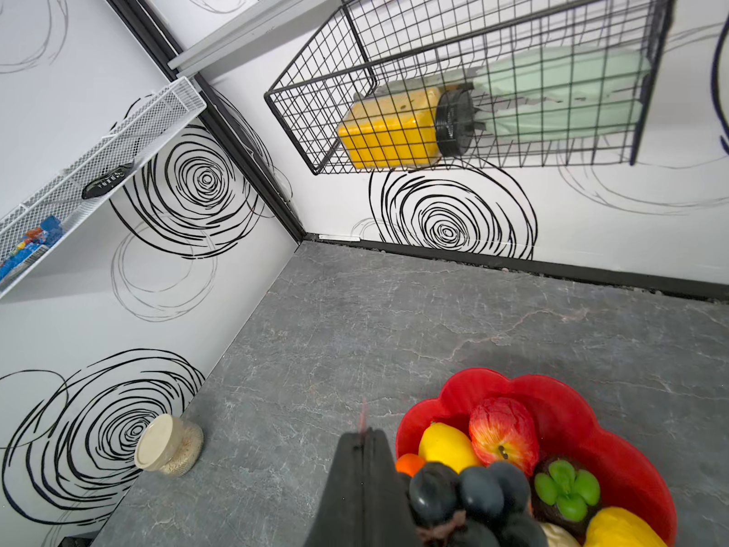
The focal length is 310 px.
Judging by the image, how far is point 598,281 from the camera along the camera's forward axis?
17.63 inches

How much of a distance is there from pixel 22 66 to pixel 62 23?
0.291ft

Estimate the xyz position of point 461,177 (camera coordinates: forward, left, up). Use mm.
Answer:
(482, -153, 142)

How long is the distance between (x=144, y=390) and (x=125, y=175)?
1.344 ft

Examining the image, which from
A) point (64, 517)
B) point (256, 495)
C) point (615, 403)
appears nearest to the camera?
point (615, 403)

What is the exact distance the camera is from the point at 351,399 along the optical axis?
0.484 metres

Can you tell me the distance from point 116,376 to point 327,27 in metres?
0.678

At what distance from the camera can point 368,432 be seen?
0.299 ft

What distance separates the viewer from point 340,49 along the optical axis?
1.384ft

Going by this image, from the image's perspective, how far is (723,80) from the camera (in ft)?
0.872

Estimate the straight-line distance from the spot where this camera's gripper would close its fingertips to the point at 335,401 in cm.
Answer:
42.6

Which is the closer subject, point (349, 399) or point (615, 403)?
point (615, 403)

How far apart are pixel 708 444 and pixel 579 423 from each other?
113 mm

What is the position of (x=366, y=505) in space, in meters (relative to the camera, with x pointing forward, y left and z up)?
(0.065, 0.000, -0.046)

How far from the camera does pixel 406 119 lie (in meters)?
0.226

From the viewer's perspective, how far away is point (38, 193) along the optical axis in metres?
0.426

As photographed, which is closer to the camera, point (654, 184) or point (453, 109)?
point (453, 109)

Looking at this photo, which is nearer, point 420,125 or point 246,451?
point 420,125

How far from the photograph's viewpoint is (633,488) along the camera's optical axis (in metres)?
0.280

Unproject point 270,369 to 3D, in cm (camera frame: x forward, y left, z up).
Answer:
(59.1, 18.2, -17.4)

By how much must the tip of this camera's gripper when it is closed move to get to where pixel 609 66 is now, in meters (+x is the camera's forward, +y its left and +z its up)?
(0.057, -0.123, 0.145)

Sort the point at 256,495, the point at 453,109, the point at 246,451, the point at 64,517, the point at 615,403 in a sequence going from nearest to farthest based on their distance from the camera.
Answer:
the point at 453,109 → the point at 615,403 → the point at 256,495 → the point at 246,451 → the point at 64,517

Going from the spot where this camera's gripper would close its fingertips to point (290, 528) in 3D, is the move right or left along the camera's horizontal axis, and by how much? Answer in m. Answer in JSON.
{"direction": "left", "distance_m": 0.098}

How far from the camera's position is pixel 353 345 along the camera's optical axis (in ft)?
1.779

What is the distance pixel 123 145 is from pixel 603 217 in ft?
2.349

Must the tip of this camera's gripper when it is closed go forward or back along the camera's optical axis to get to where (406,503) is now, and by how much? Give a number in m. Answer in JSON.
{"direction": "back", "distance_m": 0.029}

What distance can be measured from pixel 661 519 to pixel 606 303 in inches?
9.05
